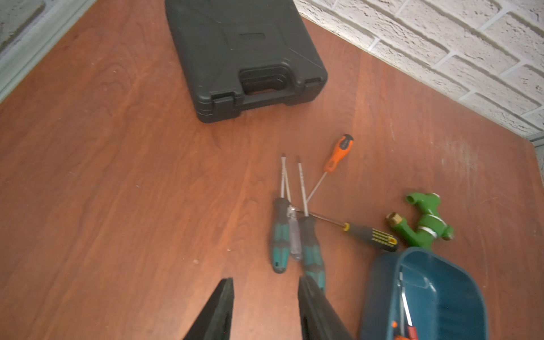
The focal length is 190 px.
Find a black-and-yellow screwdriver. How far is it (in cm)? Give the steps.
Pixel: (378, 238)
Opposite edges: (308, 211), (398, 246)
Apparent size = √((398 - 308)² + (246 - 211)²) = 97 px
Physical size ≈ 16.2 cm
Distance = focal length · physical size / apparent size = 190 · 16.2 / 97 = 31.7 cm
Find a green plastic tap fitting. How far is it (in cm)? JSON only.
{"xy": [433, 228], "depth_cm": 35.2}
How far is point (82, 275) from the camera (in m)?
0.231
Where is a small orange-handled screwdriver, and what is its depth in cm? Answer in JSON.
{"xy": [342, 148], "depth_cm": 35.7}
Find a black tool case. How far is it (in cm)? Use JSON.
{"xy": [252, 64], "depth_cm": 30.6}
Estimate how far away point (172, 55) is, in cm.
34.5
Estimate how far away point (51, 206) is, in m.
0.242
